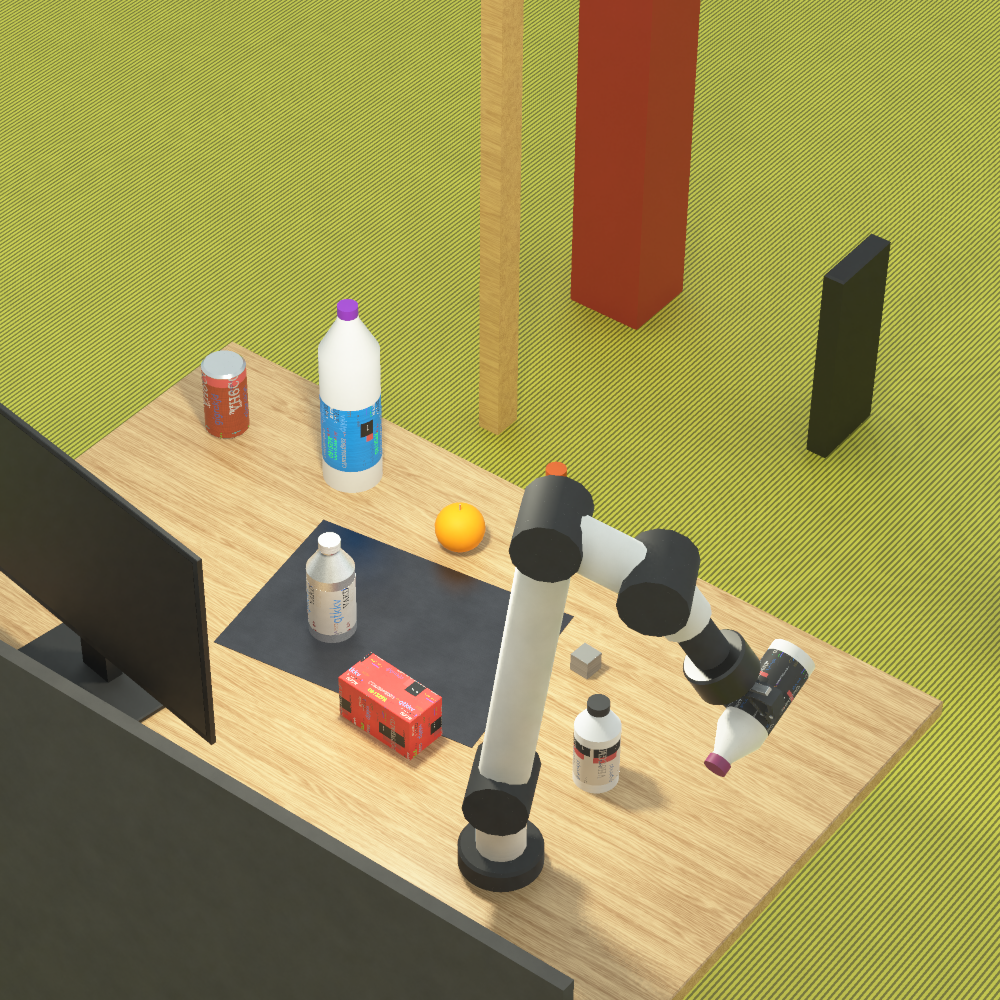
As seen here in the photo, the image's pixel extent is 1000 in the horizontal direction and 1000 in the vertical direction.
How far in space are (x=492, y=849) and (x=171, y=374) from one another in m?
2.287

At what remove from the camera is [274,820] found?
3.538 m

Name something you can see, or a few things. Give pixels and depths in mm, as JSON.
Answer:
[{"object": "monitor", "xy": [103, 584], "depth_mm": 3898}, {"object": "bottle", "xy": [746, 719], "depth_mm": 3543}]

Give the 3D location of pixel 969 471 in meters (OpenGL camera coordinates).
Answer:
(0.887, 0.054, -5.671)

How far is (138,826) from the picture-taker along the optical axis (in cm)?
375.3

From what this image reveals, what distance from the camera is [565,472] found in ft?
13.818

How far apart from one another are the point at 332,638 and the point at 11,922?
590 millimetres

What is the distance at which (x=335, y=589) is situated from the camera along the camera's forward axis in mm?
4066

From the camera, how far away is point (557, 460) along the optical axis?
5684 millimetres

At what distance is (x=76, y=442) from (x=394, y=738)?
6.291 feet

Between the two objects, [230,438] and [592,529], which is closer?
[592,529]

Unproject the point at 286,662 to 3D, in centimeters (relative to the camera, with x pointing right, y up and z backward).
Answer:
(-29.2, -22.2, -410.3)

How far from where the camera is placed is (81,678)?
4.064m

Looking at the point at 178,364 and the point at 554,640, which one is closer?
the point at 554,640

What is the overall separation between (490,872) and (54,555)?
72.6 cm

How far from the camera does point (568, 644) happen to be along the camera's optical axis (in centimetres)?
413.6

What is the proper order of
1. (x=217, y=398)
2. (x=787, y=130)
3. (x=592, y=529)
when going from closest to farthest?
(x=592, y=529), (x=217, y=398), (x=787, y=130)

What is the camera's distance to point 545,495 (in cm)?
342.4
